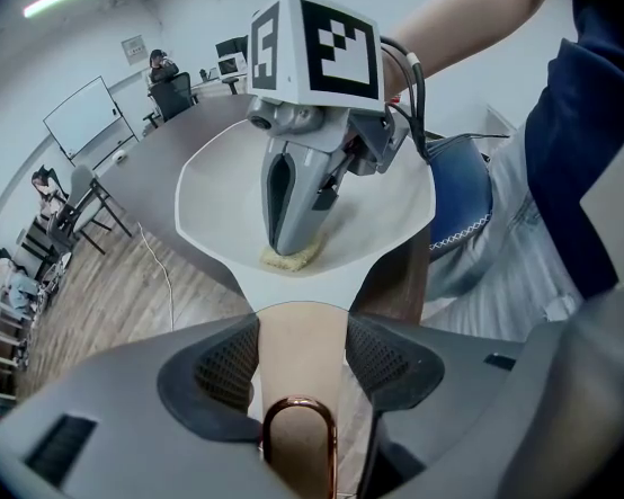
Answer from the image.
Tell me how far into the scene the thin yellowish sponge at column 291, row 258 sits, measured from the camera.
A. 16.8 centimetres
B. 9.6 centimetres
-> A.
Need depth of point column 175, row 187 from the camera.
A. 66.4 centimetres
B. 30.7 centimetres
-> B.
dist point column 213, row 163 to the thin yellowish sponge at column 291, row 258?
A. 19.4 centimetres
B. 69.2 centimetres
C. 36.6 centimetres
-> A.
Would you say point column 179, row 320 sits under 140 centimetres away from the camera?
A. No
B. Yes
-> B.
Which of these two is further from the camera: point column 259, row 130, point column 296, row 231?
A. point column 259, row 130
B. point column 296, row 231
-> A.
Please tell me the depth of point column 161, row 210 as seen from the camera.
A. 27.6 centimetres
B. 57.3 centimetres
C. 119.3 centimetres
D. 13.3 centimetres
-> A.
For this image, determine the depth of point column 213, row 163.
A. 31.2 centimetres
B. 21.5 centimetres
-> B.
If you stretched a string from point column 398, row 296 straight to point column 296, row 231, how long would it be?
A. 10.3 centimetres
B. 7.0 centimetres
C. 15.2 centimetres
-> C.
